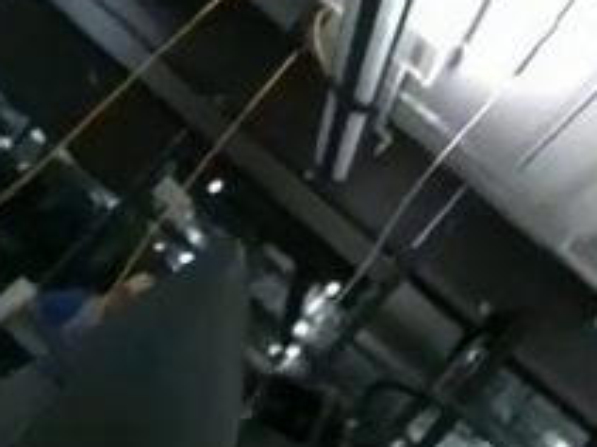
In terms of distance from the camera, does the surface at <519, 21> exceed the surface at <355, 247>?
No
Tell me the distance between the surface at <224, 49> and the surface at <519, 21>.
5.8 ft
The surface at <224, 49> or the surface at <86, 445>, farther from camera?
The surface at <224, 49>
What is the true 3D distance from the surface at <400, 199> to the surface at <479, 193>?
1.4 ft
